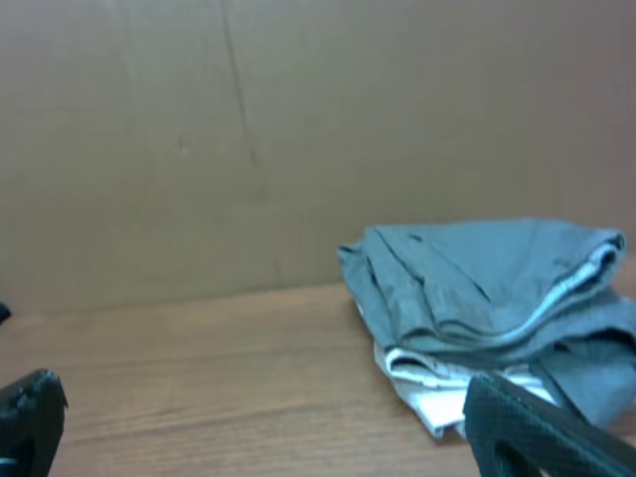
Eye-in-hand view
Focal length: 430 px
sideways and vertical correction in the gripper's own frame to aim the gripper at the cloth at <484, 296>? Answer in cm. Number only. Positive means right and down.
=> [22.4, 16.7]
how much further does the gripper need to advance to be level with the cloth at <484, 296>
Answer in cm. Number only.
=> 30.4
